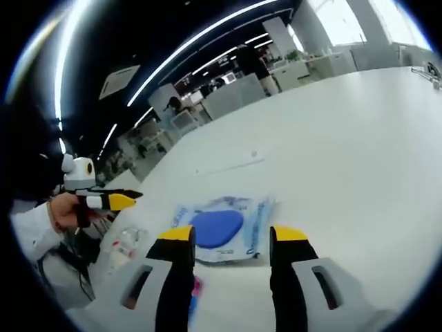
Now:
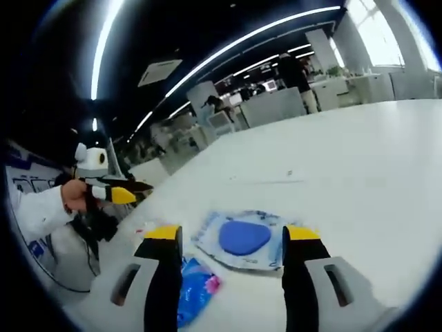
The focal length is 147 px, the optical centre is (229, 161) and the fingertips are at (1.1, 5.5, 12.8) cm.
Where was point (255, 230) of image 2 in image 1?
[226, 218]
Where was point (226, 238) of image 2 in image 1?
[197, 232]
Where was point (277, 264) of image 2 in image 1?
[254, 250]
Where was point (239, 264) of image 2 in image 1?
[214, 258]
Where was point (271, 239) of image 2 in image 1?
[243, 224]
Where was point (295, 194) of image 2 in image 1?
[262, 172]
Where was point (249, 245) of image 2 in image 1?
[222, 235]
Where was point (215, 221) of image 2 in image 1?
[184, 217]
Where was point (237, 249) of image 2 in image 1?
[210, 242]
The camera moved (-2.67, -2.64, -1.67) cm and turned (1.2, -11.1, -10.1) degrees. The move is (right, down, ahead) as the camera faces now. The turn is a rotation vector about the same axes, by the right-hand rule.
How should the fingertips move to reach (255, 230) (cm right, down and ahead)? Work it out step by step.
Match in image 1: (226, 218)
Lens distortion: too large to triangulate
Depth by eye ~ 24.7 cm
Right of the camera ~ 4.9 cm
Down from the camera ~ 12.9 cm
Offset = (right, down, depth) - fingertips = (4.9, 12.9, 24.7) - (1.1, 5.5, 12.8) = (3.8, 7.4, 11.9) cm
Would the fingertips close on that exact spot? no
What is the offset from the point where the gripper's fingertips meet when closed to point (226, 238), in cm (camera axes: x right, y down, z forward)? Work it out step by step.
Match in image 1: (197, 232)
Lens distortion: too large to triangulate
Depth by eye ~ 25.7 cm
Right of the camera ~ -0.5 cm
Down from the camera ~ 15.0 cm
Offset = (right, down, depth) - fingertips = (-0.5, 15.0, 25.7) - (1.1, 5.5, 12.8) = (-1.6, 9.5, 12.9) cm
Would the fingertips close on that exact spot? no
